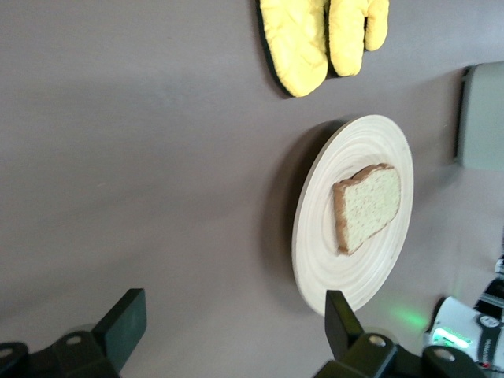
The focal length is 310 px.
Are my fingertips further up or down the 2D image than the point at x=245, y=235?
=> down
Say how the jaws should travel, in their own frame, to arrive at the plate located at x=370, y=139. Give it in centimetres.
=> 17.9 to the right, 11.4 up and 29.0 forward
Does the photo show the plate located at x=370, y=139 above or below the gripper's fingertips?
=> above
